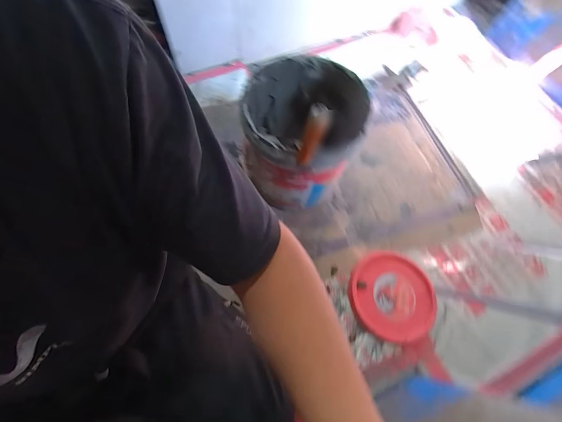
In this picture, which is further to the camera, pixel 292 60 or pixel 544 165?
pixel 544 165

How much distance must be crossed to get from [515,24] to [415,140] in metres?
0.698

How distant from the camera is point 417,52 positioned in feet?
4.205

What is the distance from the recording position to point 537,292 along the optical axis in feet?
2.781

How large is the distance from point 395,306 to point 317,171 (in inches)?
17.90

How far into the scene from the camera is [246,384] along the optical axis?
496mm

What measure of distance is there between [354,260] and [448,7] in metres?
1.296

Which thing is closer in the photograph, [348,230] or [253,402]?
[253,402]

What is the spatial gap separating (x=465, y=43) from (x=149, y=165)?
154.1 cm

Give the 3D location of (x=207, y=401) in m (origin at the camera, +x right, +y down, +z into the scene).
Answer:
(-0.120, 0.311, 0.482)

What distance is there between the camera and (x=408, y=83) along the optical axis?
1.116m

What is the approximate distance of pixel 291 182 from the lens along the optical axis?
770 millimetres

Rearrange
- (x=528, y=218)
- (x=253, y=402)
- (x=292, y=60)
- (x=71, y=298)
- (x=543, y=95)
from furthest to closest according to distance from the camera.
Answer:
(x=543, y=95)
(x=528, y=218)
(x=292, y=60)
(x=253, y=402)
(x=71, y=298)

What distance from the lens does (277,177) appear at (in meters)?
0.768

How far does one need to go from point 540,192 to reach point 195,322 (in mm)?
1212

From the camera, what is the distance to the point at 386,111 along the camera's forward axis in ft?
3.796

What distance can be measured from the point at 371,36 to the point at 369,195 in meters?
0.754

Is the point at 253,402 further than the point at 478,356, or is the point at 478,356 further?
the point at 478,356

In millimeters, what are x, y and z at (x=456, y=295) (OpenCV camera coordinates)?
(476, 229, 798)

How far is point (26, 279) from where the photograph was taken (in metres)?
0.200

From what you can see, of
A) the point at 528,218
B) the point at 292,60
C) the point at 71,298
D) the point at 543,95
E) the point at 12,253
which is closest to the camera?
the point at 12,253

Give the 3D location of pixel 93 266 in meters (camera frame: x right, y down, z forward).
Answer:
(-0.151, 0.045, 0.238)

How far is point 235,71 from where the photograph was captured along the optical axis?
1.160m
